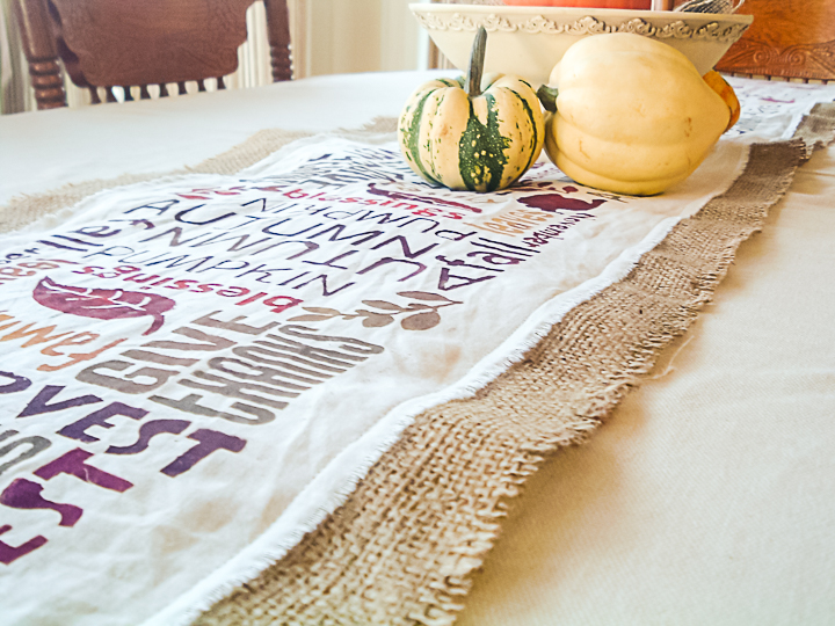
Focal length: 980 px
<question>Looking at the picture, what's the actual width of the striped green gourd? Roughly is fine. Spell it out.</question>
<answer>ninety-two millimetres</answer>
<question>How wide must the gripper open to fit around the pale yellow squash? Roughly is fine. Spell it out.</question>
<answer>one hundred five millimetres</answer>
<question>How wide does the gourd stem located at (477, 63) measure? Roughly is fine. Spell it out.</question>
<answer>eight millimetres</answer>
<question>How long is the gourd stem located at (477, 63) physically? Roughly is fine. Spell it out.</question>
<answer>forty-five millimetres</answer>
